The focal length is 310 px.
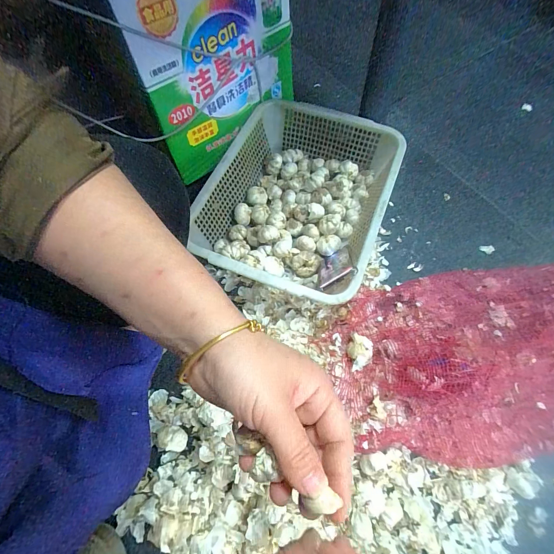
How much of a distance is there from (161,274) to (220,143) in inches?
25.80

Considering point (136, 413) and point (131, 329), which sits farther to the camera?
point (136, 413)

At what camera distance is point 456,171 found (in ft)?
2.724

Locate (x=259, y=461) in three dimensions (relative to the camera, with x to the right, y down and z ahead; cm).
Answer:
(-1.1, 11.6, 19.2)

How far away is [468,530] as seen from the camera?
19.84 inches

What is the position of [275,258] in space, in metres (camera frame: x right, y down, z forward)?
(-0.003, -0.041, 0.689)

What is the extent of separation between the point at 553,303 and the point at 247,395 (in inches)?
29.76

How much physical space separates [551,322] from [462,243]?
23.5 centimetres

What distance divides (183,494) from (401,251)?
0.663 metres

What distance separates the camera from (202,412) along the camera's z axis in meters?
0.568

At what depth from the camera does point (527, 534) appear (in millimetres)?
506

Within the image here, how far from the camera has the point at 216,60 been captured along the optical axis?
62.8 centimetres

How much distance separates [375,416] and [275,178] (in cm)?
60.0

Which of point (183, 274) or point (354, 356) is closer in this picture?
point (183, 274)

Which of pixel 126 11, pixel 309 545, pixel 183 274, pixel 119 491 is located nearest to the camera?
pixel 309 545

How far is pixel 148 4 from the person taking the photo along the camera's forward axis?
19.43 inches

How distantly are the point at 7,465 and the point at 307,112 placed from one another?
82.3cm

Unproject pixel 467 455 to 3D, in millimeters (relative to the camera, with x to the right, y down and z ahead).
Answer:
(335, 314, 539)

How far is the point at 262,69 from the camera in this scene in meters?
0.710

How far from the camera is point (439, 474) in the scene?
536 mm

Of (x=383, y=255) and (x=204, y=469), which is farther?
(x=383, y=255)

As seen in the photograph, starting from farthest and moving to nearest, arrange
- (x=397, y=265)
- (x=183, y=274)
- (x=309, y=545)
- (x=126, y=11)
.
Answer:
(x=397, y=265) > (x=126, y=11) > (x=183, y=274) > (x=309, y=545)

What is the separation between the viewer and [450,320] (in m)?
0.645
